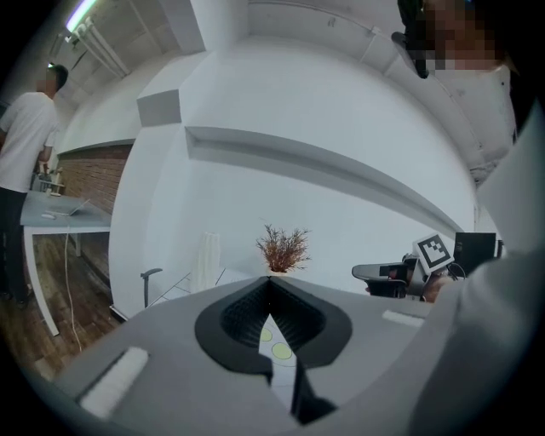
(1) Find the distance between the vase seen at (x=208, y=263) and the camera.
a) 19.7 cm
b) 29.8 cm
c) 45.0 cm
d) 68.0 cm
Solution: b
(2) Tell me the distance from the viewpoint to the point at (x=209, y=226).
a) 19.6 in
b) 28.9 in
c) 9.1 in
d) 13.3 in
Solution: b
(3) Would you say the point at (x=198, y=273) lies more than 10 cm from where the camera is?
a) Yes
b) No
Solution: a
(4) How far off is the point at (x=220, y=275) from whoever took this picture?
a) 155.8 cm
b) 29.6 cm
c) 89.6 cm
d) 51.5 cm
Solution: d
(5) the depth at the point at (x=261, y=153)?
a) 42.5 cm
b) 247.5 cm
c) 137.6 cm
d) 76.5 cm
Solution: d
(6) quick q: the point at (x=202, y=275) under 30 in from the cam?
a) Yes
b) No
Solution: a
